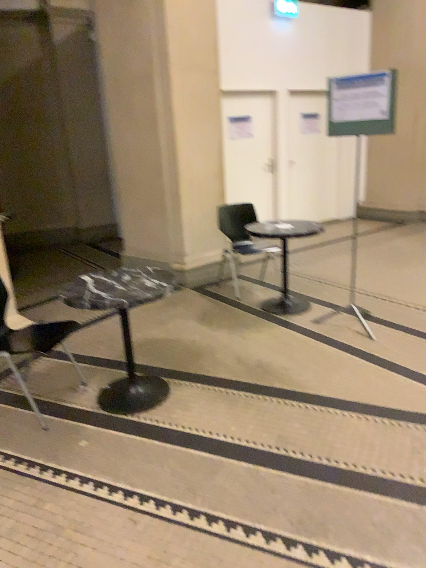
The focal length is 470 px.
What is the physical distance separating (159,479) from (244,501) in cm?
41

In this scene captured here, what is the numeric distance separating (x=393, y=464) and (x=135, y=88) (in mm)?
3843

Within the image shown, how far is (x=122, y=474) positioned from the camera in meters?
2.19

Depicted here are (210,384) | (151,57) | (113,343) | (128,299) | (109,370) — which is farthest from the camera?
(151,57)

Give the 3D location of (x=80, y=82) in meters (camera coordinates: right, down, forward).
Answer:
(-1.36, -2.01, 4.84)

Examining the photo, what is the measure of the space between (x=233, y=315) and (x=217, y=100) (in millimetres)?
2213

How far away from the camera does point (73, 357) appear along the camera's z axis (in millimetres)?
3273

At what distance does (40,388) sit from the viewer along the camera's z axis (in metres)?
2.97

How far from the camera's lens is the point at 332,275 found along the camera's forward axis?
16.2 ft

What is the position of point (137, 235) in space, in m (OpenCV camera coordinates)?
(-0.78, -0.44, 4.93)

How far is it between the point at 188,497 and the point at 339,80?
2.78 meters

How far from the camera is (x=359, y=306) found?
13.5ft

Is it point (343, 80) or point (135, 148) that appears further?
point (135, 148)

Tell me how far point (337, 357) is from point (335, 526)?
4.85ft

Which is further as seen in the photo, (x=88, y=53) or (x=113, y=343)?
(x=88, y=53)

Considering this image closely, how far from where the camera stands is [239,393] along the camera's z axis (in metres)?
2.84

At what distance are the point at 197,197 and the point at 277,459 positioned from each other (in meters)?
3.17

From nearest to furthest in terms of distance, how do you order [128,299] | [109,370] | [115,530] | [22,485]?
1. [115,530]
2. [22,485]
3. [128,299]
4. [109,370]

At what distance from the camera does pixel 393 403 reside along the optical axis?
104 inches

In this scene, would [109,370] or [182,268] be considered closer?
[109,370]

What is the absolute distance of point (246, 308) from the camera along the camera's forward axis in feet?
13.6

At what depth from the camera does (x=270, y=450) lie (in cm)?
228

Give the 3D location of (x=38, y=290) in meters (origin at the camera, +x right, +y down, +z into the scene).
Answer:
(-1.67, 0.12, 4.52)
